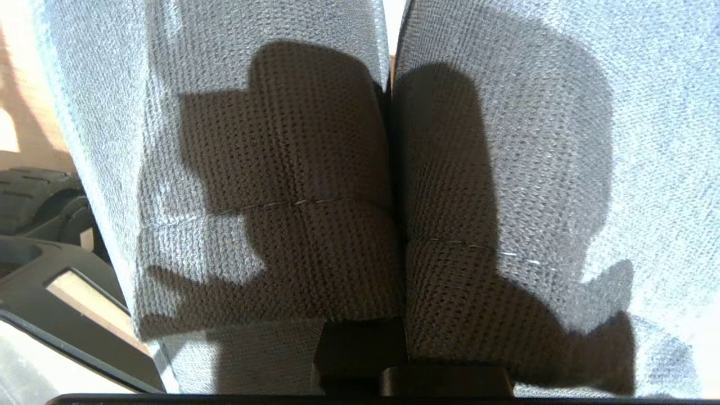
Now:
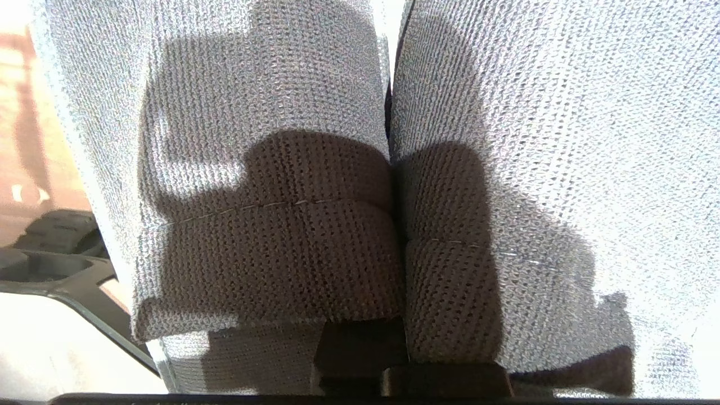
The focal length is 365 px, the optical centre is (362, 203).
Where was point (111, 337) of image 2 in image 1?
[64, 350]
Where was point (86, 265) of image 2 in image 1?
[35, 254]
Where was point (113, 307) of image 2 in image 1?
[66, 311]
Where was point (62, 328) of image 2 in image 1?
[0, 342]
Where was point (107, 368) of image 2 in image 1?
[65, 382]
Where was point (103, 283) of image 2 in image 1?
[55, 279]
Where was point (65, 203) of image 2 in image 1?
[25, 155]
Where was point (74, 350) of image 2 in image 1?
[20, 364]
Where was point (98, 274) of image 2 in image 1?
[46, 267]
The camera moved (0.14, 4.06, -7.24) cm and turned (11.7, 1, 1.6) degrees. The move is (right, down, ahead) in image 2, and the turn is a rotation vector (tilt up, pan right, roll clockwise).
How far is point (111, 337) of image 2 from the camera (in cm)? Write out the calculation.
Same point in image 1: (64, 350)
Lens distortion: small
With the camera's turn undone = (64, 350) rotated by (-11.7, -1, -1.6) degrees = (23, 459)
Disparity in y = 459 − 337 = 122 px
Pixels from centre = 459 − 203 = 256 px
Depth = (focal length × move down − pixels from centre × move ahead) ÷ disparity = (365 × 4.06 − 256 × (-7.24)) ÷ 122 = (1481.9 − (-1853.44)) ÷ 122 = 3335.34 ÷ 122 = 27.3 cm
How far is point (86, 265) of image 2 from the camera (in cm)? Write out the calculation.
Same point in image 1: (35, 254)
Lens distortion: small
With the camera's turn undone = (35, 254) rotated by (-11.7, -1, -1.6) degrees = (8, 345)
Disparity in y = 345 − 265 = 80 px
Pixels from centre = 345 − 203 = 142 px
Depth = (focal length × move down − pixels from centre × move ahead) ÷ disparity = (365 × 4.06 − 142 × (-7.24)) ÷ 80 = (1481.9 − (-1028.08)) ÷ 80 = 2509.98 ÷ 80 = 31.4 cm
